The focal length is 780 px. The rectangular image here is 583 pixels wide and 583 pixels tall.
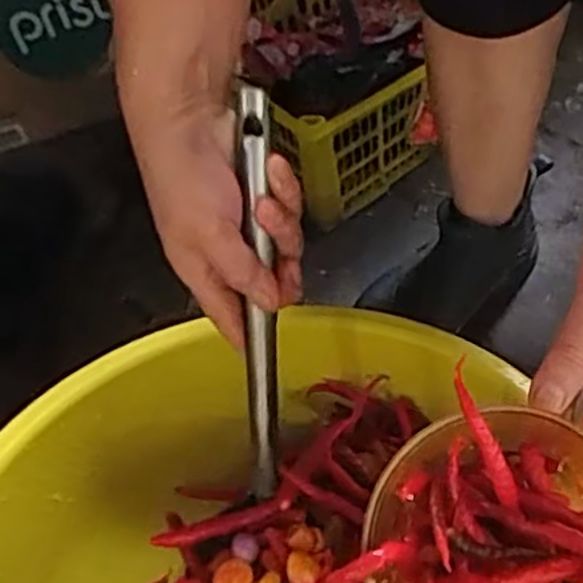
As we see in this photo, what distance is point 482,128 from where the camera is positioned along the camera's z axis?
0.65 meters

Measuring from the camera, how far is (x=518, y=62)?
0.59 metres

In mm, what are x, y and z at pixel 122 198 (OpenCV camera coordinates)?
(-177, -97, 949)

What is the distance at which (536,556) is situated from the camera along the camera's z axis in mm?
342

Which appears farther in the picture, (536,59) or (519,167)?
(519,167)

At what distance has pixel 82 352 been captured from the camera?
0.85 m

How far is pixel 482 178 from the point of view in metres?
0.70

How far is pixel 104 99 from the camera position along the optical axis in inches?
39.73

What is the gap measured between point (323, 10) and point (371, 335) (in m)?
0.61

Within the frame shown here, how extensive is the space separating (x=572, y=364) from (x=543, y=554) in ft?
0.31

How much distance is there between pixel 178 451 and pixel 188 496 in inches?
1.91

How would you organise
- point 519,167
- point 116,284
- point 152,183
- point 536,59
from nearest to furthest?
point 152,183 → point 536,59 → point 519,167 → point 116,284

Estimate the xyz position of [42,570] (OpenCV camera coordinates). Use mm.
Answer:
(-170, 198, 571)

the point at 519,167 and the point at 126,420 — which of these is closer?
the point at 126,420

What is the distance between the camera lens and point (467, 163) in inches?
27.14

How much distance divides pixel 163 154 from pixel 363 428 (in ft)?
0.89

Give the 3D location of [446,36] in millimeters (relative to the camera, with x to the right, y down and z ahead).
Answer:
(119, -186, 599)

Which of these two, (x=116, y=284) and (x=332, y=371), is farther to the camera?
(x=116, y=284)

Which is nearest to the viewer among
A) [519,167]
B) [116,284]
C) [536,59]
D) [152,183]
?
[152,183]

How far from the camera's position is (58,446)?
568 mm

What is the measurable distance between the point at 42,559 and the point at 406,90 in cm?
57.4

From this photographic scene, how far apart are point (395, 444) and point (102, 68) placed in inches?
24.06

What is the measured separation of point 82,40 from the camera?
974mm
